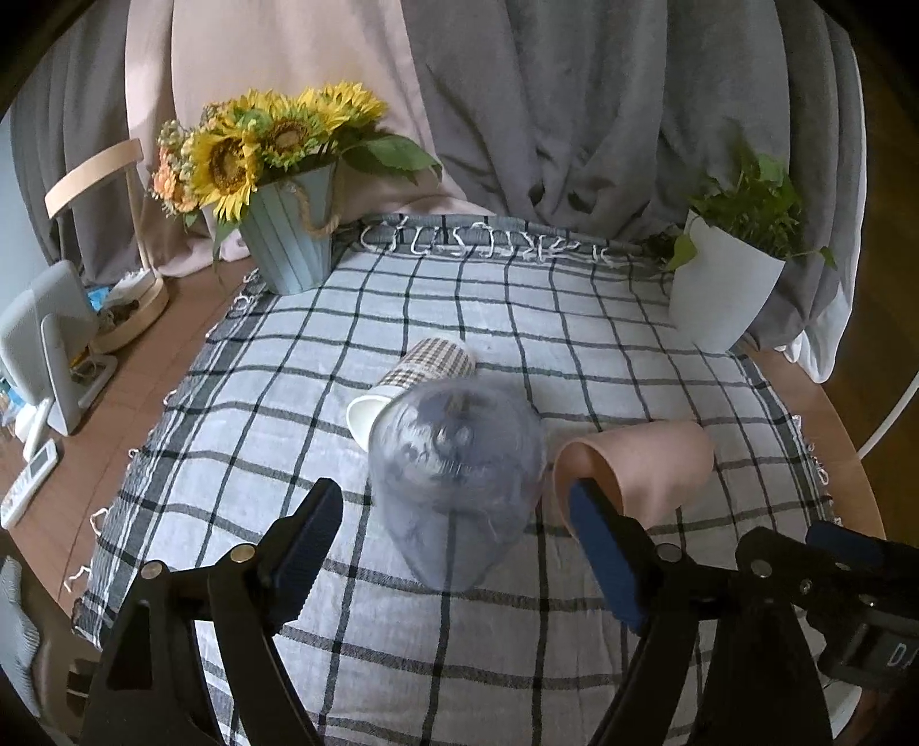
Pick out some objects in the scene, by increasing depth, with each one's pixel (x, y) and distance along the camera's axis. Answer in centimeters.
checkered tablecloth: [533, 653], 16.1 cm
pink cup: [647, 471], 17.5 cm
sunflower bouquet: [250, 141], 21.0 cm
checkered paper cup: [433, 358], 24.3 cm
white plant pot: [715, 296], 31.7 cm

